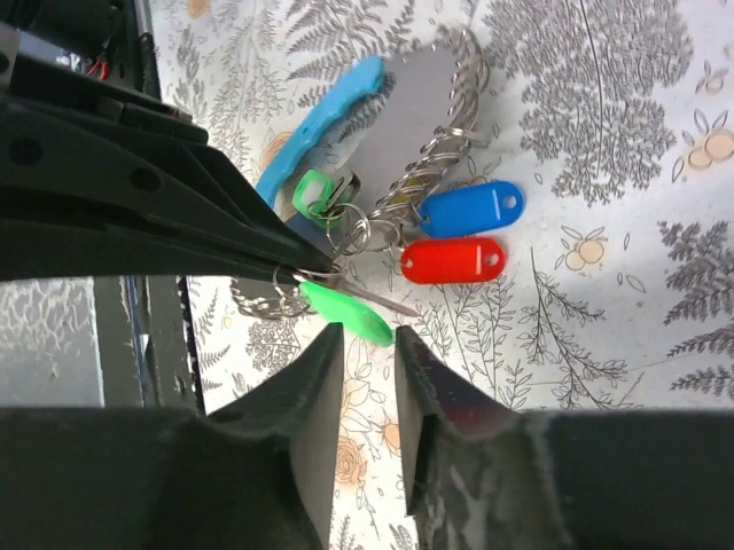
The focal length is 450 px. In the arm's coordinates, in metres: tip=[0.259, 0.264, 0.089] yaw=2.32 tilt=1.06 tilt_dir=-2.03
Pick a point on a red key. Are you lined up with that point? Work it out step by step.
Red key: at (465, 258)
Spot straight below the gripper: (463, 329)
Offset right in the image ≈ 0.007 m
Offset up in the image ≈ 0.033 m
Image right, in the arm's axes = (cos(yaw), sin(yaw)) = (cos(2.32), sin(2.32)) = (-0.681, 0.732)
Image up, in the arm's axes = (-sin(yaw), cos(yaw)) = (-0.732, -0.681)
Move = offset right × image right + offset up × image up = 0.007 × (-0.681, 0.732) + 0.033 × (-0.732, -0.681) = (-0.029, -0.017) m
Target = tip + move = (0.259, 0.264) + (-0.029, -0.017) = (0.230, 0.247) m
Length of the move = √((-0.029)² + (-0.017)²) = 0.034 m
Lined up (within 0.02 m)? 0.034 ≥ 0.02, so no
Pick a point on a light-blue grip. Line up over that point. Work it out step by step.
Light-blue grip: at (362, 80)
Spot straight below the gripper: (463, 329)
Offset right in the image ≈ -0.052 m
Offset up in the image ≈ 0.137 m
Image right, in the arm's axes = (cos(yaw), sin(yaw)) = (cos(2.32), sin(2.32)) = (-0.681, 0.732)
Image up, in the arm's axes = (-sin(yaw), cos(yaw)) = (-0.732, -0.681)
Move = offset right × image right + offset up × image up = -0.052 × (-0.681, 0.732) + 0.137 × (-0.732, -0.681) = (-0.065, -0.131) m
Target = tip + move = (0.259, 0.264) + (-0.065, -0.131) = (0.194, 0.133) m
Length of the move = √((-0.065)² + (-0.131)²) = 0.146 m
Lined up to begin with (within 0.02 m)? 0.146 ≥ 0.02, so no
